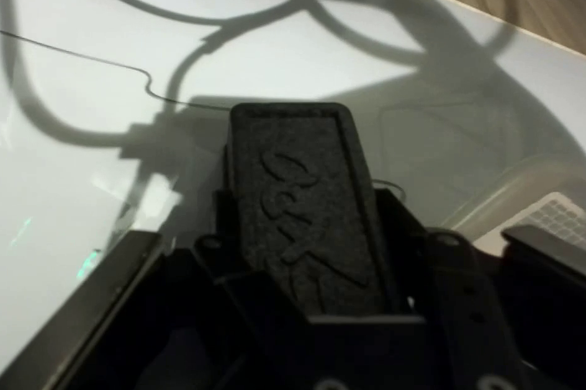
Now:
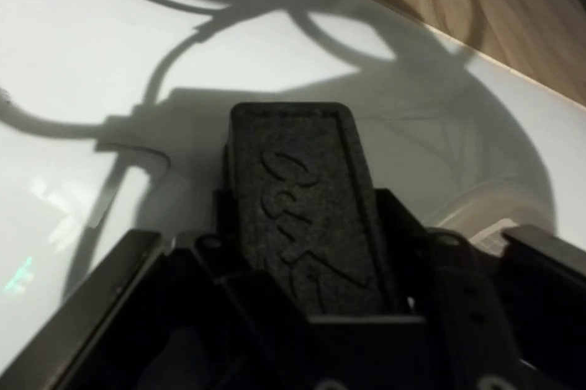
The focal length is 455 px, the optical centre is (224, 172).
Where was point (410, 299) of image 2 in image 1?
on the gripper
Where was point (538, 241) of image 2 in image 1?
on the gripper
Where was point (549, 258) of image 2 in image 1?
on the gripper
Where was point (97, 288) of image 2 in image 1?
on the gripper
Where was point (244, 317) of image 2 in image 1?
on the gripper
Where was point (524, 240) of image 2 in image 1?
on the gripper
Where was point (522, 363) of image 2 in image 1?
on the gripper
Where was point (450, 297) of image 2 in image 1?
on the gripper
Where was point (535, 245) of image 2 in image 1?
on the gripper
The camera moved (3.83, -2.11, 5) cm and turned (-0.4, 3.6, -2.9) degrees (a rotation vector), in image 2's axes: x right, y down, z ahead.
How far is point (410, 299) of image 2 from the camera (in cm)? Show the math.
In image 1: it moves with the camera, so can't triangulate
Estimated depth ~ 13.0 cm
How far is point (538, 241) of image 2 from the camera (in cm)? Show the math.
In image 1: it moves with the camera, so can't triangulate
Estimated depth ~ 12.2 cm
